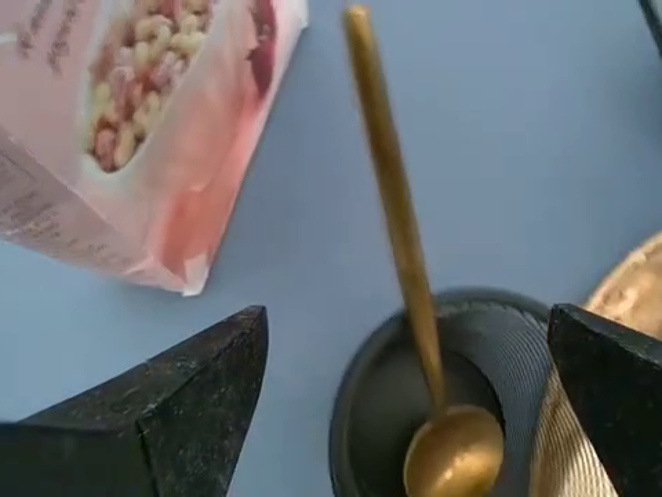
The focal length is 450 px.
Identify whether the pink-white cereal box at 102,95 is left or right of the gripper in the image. That's left.
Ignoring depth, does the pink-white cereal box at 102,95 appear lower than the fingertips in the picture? No.
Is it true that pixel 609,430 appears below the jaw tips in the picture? Yes.
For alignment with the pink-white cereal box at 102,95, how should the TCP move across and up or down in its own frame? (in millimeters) Go 86 mm left and 54 mm up.
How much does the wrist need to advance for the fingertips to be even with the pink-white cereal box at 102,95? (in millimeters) That'd be 33 mm.
